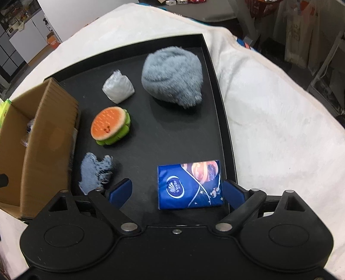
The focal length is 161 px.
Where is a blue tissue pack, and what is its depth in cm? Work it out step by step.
Position in the image: (190, 184)
Edges: (187, 163), (191, 208)
Span in pixels = sqrt((191 - 187)^2 + (208 - 163)^2) = 45 px
True span: about 5.1 cm
Depth = focal length * true span / span in pixels = 161 * 5.1 / 45 = 18.2 cm
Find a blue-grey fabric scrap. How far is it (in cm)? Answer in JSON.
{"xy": [94, 170], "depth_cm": 19.0}
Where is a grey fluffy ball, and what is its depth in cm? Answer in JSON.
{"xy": [172, 77], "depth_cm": 18.7}
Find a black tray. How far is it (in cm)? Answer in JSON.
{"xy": [218, 90], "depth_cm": 20.7}
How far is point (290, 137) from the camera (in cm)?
19.2
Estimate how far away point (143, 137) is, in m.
0.227
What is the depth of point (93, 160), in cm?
19.5
